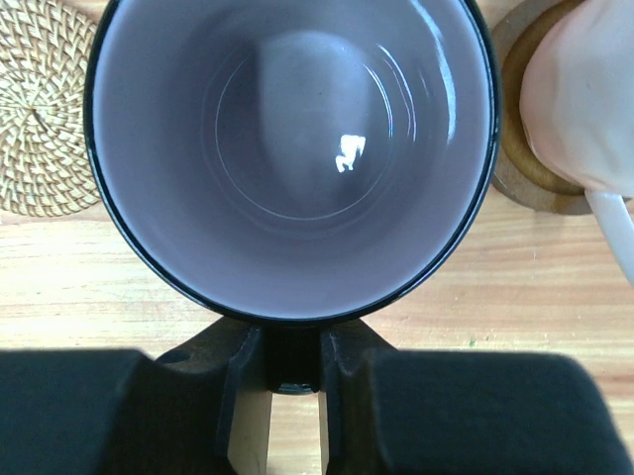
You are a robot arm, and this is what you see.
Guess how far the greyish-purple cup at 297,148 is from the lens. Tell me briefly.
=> Depth: 5.5 inches.
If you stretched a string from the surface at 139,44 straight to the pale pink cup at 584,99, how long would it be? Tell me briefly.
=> I get 5.5 inches.
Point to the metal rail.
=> I don't see a metal rail.
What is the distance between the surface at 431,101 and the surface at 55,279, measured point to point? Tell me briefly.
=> My estimate is 8.0 inches.
